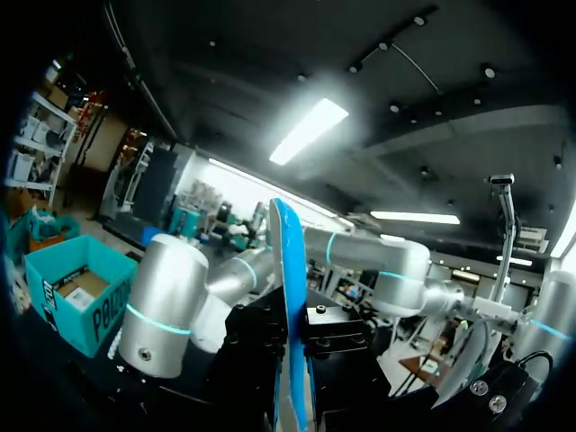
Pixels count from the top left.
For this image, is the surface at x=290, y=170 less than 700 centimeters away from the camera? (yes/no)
yes

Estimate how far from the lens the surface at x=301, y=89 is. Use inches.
about 84.4 inches

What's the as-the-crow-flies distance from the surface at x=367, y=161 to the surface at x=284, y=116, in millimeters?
about 1670 millimeters

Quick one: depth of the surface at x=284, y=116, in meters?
about 2.821 meters

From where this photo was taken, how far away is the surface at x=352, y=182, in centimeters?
about 411.8 centimeters

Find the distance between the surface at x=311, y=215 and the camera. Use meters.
about 5.020 meters

